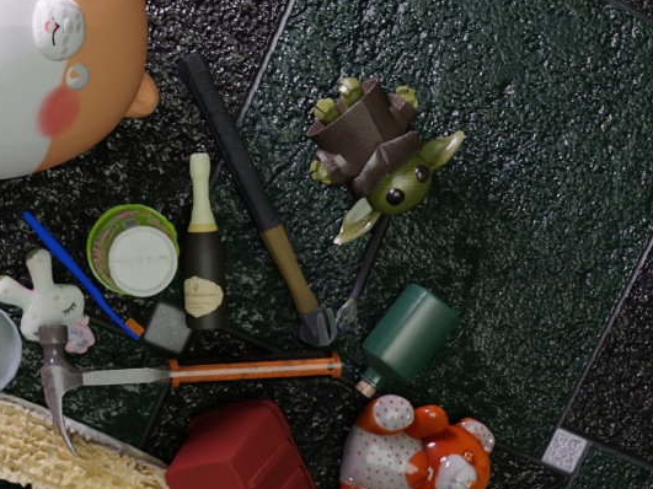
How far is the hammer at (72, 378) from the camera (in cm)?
118.2
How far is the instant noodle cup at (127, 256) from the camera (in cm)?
116.0
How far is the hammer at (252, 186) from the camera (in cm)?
117.6
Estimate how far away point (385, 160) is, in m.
1.149
